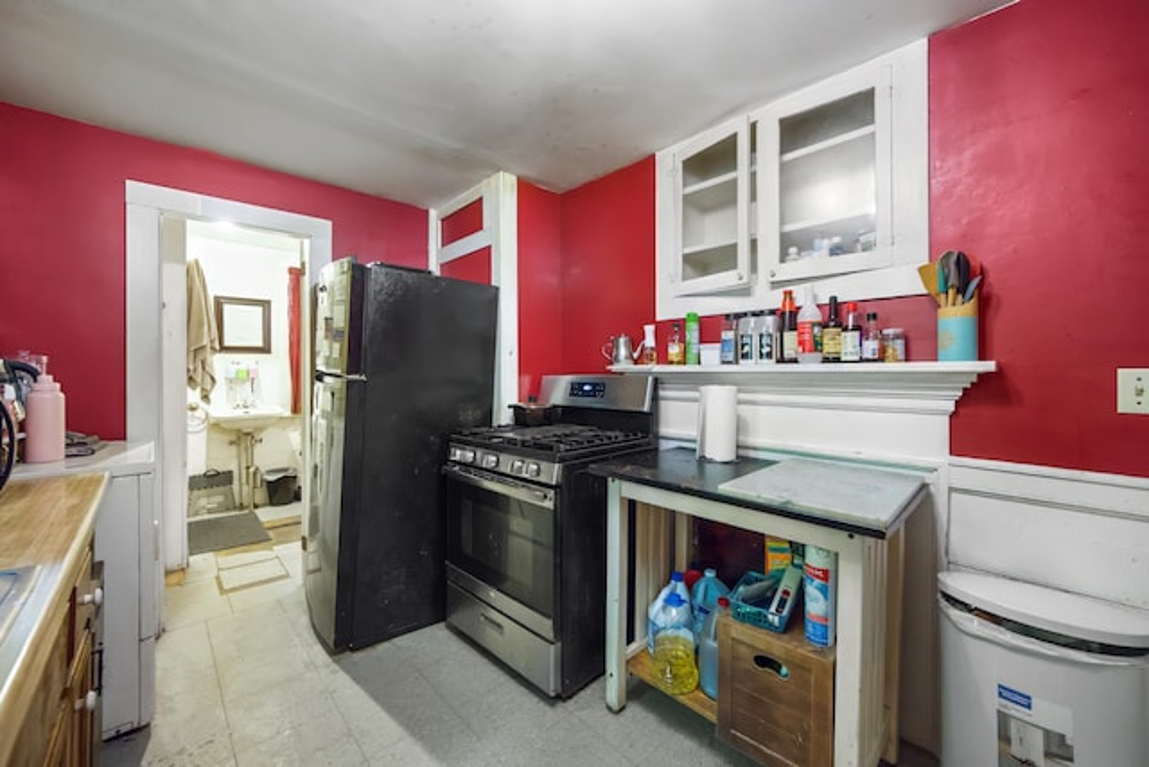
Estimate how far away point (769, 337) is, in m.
1.888
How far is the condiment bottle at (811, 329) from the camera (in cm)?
177.3
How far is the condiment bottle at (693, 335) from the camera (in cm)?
216.4
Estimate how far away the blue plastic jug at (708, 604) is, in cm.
181.3
